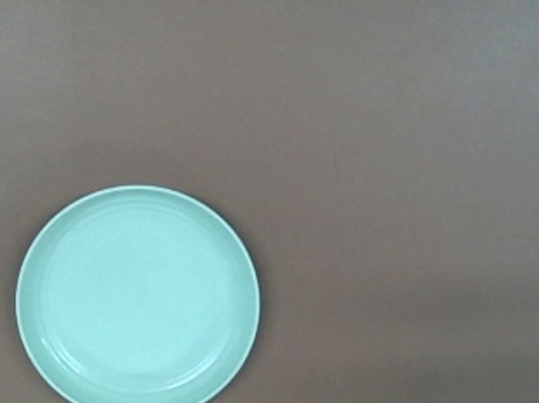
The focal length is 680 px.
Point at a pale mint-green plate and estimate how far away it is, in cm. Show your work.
Pixel: (136, 292)
Edges: (16, 303), (258, 303)
Size in the image = 258 - 16 = 242 px
Physical size ≈ 19.8 cm
Depth = focal length · physical size / size in the image = 680 · 19.8 / 242 = 55.6 cm
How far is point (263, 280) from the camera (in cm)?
57.2
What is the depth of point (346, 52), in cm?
54.1
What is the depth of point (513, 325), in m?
0.583
